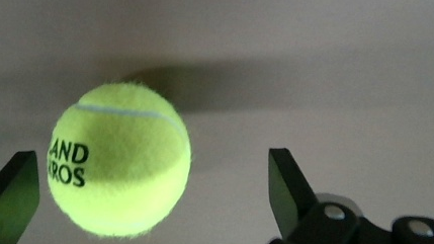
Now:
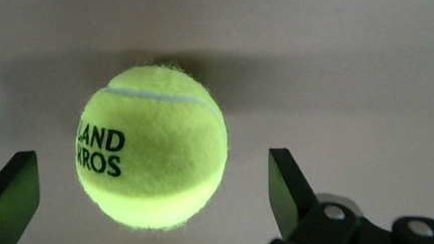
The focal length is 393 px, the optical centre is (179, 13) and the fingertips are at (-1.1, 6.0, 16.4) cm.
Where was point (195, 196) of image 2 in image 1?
[157, 205]
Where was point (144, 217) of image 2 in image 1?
[108, 225]
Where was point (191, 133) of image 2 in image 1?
[151, 145]
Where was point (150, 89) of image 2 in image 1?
[114, 105]
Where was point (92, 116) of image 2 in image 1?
[61, 131]
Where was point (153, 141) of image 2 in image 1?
[114, 154]
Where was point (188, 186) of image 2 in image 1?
[148, 196]
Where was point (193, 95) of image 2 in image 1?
[155, 110]
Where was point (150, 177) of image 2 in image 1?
[111, 187]
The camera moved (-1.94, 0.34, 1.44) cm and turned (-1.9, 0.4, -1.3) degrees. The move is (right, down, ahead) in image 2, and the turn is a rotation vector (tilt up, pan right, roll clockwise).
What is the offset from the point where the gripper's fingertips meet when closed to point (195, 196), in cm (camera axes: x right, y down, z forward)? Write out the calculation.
Same point in image 1: (157, 205)
Lens distortion: small
With the camera's turn undone = (157, 205) rotated by (1.9, -0.4, 1.3) degrees = (150, 189)
Parallax in x = 150 − 195 = -45 px
Pixels from centre = 150 − 179 = -29 px
Depth = (focal length × move right − pixels from centre × move ahead) / parallax = (393 × (-1.94) − (-29) × 1.44) / (-45) = (-762.42 − (-41.76)) / (-45) = -720.66 / (-45) = 16.0 cm
Right of the camera = (x − centre x) × depth / focal length = (195 − 179) × 16.0 / 393 = 0.7 cm
Down from the camera = (y − centre y) × depth / focal length = (196 − 13) × 16.0 / 393 = 7.5 cm
Offset = (right, down, depth) − fingertips = (0.7, 7.5, 16.0) − (-1.1, 6.0, 16.4) = (1.8, 1.5, -0.4) cm
Between the fingers? maybe
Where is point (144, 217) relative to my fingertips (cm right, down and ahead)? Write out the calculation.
Same point in image 1: (108, 225)
Lens distortion: small
With the camera's turn undone = (108, 225) rotated by (1.9, -0.4, 1.3) degrees = (102, 207)
Parallax in x = 102 − 144 = -42 px
Pixels from centre = 102 − 179 = -77 px
Depth = (focal length × move right − pixels from centre × move ahead) / parallax = (393 × (-1.94) − (-77) × 1.44) / (-42) = (-762.42 − (-110.88)) / (-42) = -651.54 / (-42) = 15.5 cm
Right of the camera = (x − centre x) × depth / focal length = (144 − 179) × 15.5 / 393 = -1.4 cm
Down from the camera = (y − centre y) × depth / focal length = (217 − 13) × 15.5 / 393 = 8.0 cm
Offset = (right, down, depth) − fingertips = (-1.4, 8.0, 15.5) − (-1.1, 6.0, 16.4) = (-0.3, 2.0, -0.9) cm
Between the fingers? no
